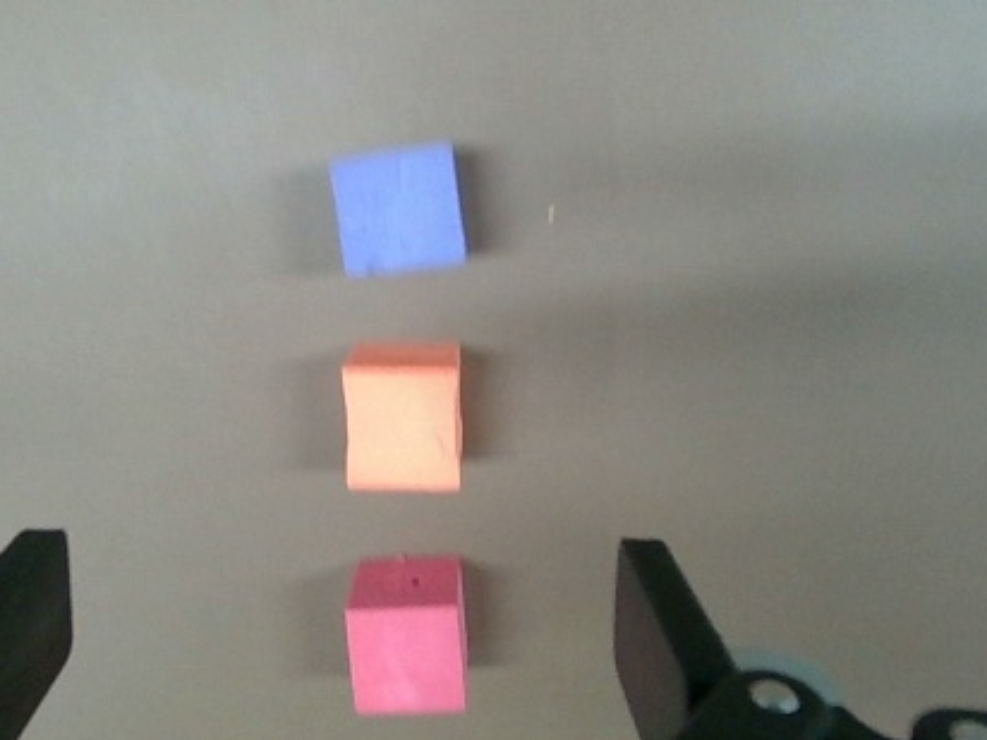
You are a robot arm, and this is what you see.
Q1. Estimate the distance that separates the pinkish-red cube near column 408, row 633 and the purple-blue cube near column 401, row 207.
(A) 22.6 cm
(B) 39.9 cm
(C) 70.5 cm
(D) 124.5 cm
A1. (A) 22.6 cm

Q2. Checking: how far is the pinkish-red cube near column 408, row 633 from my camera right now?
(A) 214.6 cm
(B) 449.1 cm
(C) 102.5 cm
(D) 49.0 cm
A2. (D) 49.0 cm

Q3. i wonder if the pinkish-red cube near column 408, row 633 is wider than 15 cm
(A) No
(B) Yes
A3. (A) No

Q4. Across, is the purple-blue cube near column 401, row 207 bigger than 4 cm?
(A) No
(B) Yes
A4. (B) Yes

